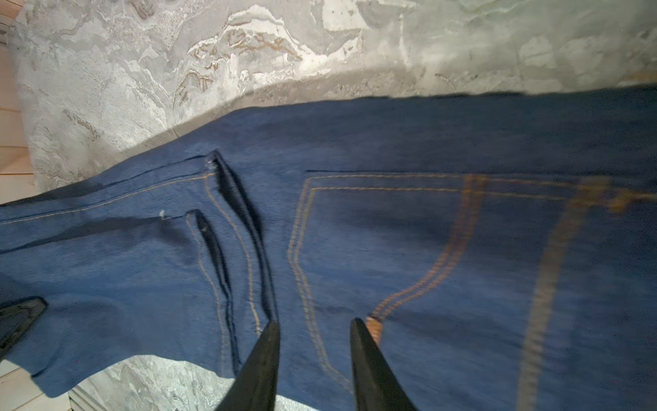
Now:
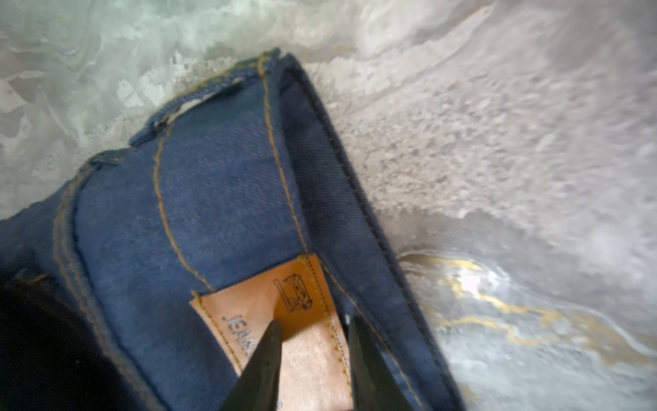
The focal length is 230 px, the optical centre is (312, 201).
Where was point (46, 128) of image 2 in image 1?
[380, 57]
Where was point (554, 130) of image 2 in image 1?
out of view
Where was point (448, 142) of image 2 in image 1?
out of view
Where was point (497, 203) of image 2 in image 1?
out of view
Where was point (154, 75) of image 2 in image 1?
[596, 43]
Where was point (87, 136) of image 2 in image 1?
[438, 78]
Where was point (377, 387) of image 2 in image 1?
on the gripper
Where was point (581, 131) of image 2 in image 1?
out of view
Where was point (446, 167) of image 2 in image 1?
out of view
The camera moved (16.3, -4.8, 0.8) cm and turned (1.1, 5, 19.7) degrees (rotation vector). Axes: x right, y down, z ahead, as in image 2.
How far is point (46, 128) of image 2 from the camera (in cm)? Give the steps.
Match in image 1: (380, 57)
Lens distortion: small, but non-square pixels can throw off triangulation
Estimated depth ≈ 14.1 cm
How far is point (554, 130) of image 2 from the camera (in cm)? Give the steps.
Match in image 1: out of view, so can't triangulate
Estimated depth ≈ 6.7 cm
